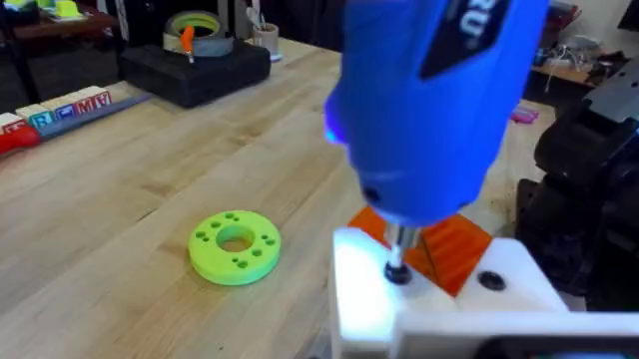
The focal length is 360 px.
**Question:** Exceeds 6 inches in width: the lime-green disc at (232, 268)? Write 1 for yes and 0 for no.
**Answer:** 0

**Question:** Checking: how far is the lime-green disc at (232, 268) from my camera right now in inches?
**Answer:** 13.1

